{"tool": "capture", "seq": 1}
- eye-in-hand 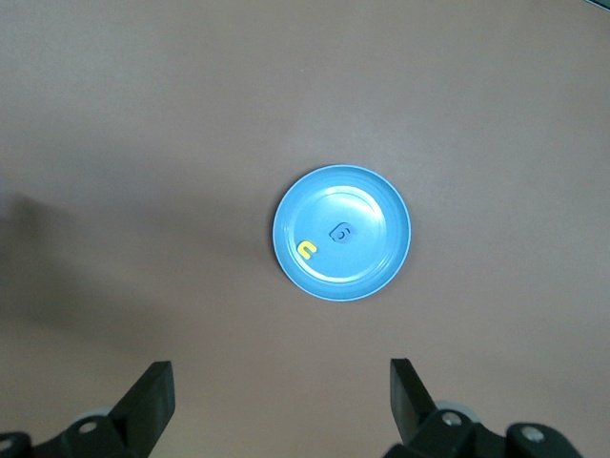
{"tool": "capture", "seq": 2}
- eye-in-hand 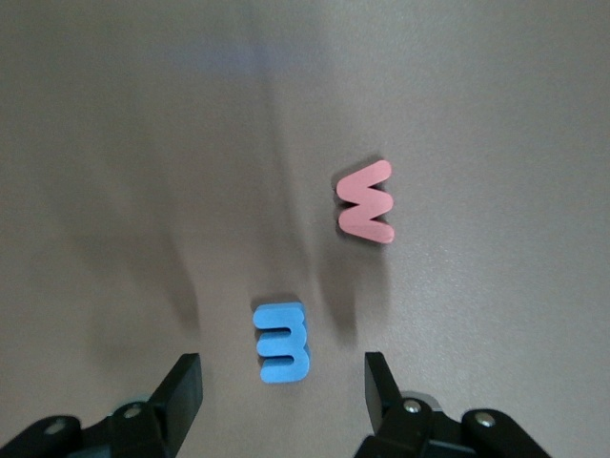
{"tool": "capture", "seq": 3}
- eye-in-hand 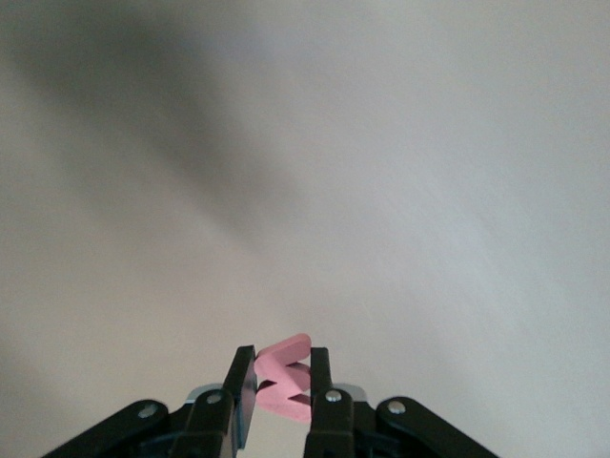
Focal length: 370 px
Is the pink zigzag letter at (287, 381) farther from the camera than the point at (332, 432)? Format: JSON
{"estimate": true}
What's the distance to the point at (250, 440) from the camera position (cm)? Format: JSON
{"estimate_cm": 37.5}
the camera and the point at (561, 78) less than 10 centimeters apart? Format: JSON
{"estimate": false}
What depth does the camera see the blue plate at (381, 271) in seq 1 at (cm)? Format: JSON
{"estimate_cm": 54.4}
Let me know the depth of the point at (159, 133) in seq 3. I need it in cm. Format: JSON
{"estimate_cm": 29.8}
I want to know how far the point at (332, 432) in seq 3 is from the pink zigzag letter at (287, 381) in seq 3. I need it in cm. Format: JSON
{"estimate_cm": 6.7}
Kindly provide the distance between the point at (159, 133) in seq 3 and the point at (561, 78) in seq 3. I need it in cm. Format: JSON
{"estimate_cm": 31.3}
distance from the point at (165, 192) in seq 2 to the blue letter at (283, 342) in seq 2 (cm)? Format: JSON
{"estimate_cm": 9.0}
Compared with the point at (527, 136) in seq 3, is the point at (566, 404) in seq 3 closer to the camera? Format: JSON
{"estimate": false}
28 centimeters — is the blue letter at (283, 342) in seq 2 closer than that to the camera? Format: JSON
{"estimate": true}
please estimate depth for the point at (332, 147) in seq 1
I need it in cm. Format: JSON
{"estimate_cm": 53.1}
